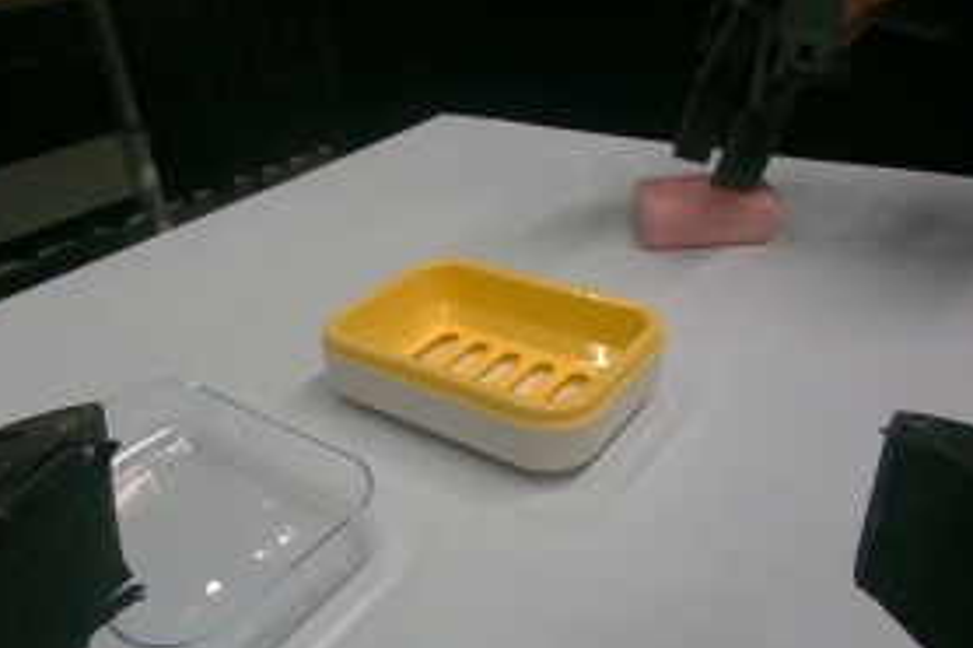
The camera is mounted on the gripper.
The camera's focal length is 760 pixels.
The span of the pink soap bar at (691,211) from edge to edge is 0.041 m.
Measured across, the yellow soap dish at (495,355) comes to 0.136 m.
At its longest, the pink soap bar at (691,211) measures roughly 0.082 m.
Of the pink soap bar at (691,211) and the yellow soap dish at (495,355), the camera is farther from the pink soap bar.
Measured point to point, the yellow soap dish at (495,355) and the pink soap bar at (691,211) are 0.174 m apart.
